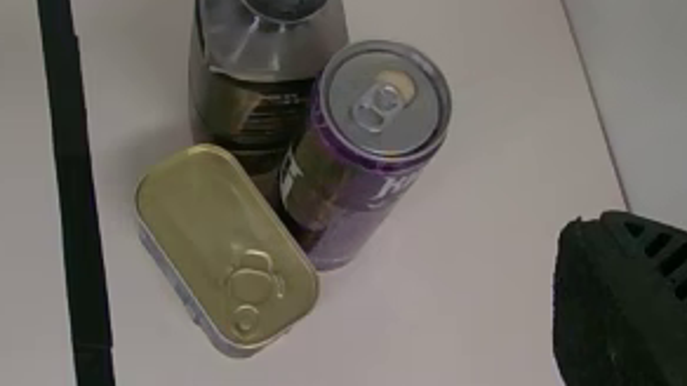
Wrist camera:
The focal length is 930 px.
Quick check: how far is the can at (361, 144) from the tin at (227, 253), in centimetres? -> 11.1 centimetres.
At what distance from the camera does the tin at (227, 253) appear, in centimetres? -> 44.1 centimetres.
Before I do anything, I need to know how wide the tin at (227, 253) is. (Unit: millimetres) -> 59 millimetres.
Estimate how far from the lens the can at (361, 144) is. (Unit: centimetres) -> 36.1 centimetres.
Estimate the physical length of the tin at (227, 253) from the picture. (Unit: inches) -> 4.0 inches.
